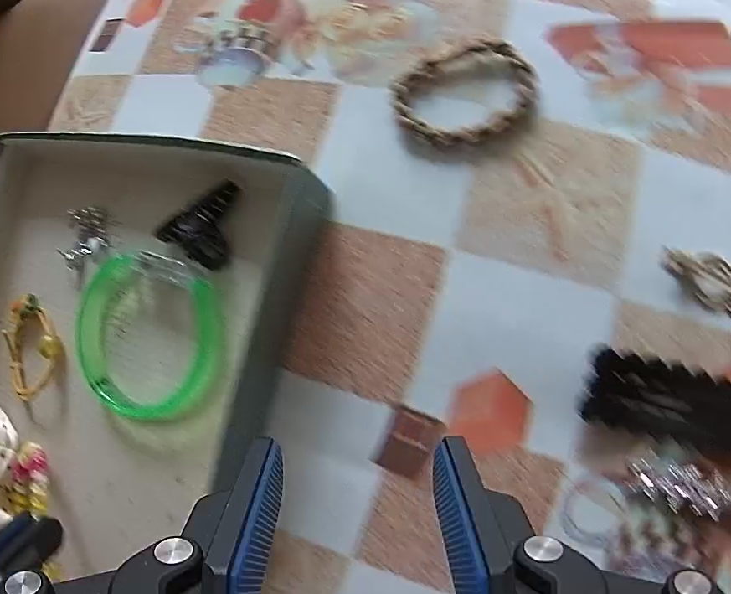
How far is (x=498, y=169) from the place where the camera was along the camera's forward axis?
19.7cm

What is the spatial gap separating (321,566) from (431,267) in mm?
130

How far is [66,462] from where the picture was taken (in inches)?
8.98

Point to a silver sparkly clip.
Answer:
(687,493)

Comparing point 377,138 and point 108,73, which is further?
point 108,73

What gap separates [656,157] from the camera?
180 millimetres

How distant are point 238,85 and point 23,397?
0.197 metres

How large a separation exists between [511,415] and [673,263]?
8.6cm

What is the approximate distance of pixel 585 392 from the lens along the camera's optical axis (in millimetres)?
176

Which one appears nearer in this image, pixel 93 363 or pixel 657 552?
pixel 657 552

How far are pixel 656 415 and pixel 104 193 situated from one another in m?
0.275

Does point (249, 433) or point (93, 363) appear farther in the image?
point (93, 363)

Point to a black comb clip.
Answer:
(674, 397)

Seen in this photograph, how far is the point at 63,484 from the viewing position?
0.227 meters

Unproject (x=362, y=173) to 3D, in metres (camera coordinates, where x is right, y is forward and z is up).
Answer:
(-0.001, 0.213, 0.052)

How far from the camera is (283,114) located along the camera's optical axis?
228 millimetres

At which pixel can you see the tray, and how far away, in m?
[276, 322], 0.196 m

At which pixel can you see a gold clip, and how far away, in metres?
(720, 288), 0.165 metres

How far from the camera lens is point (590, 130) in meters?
0.189

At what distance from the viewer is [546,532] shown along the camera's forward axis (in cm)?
17.2

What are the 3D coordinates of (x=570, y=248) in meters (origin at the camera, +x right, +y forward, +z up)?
(0.078, 0.186, 0.019)

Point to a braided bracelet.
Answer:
[465, 100]
